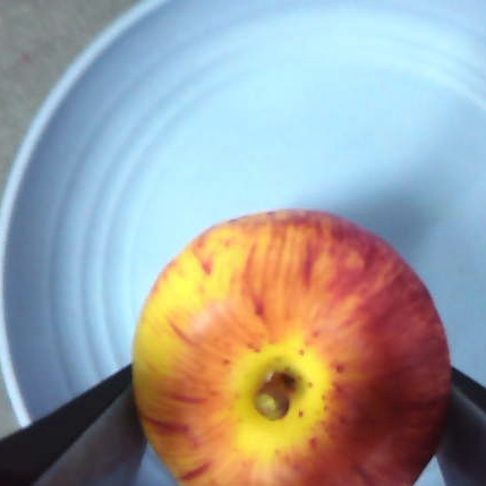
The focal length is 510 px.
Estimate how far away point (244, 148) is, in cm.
17.0
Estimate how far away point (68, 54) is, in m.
0.171
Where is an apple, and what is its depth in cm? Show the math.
Pixel: (292, 363)
Endpoints: (134, 374), (449, 363)
Size in the image = sqrt((449 - 134)^2 + (374 - 363)^2) = 315 px
True size: about 6.2 cm
Distance from the camera = focal length * true size / size in the image = 510 * 6.2 / 315 = 10.0 cm
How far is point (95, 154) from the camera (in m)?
0.157
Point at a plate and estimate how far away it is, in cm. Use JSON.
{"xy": [463, 127], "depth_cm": 17.1}
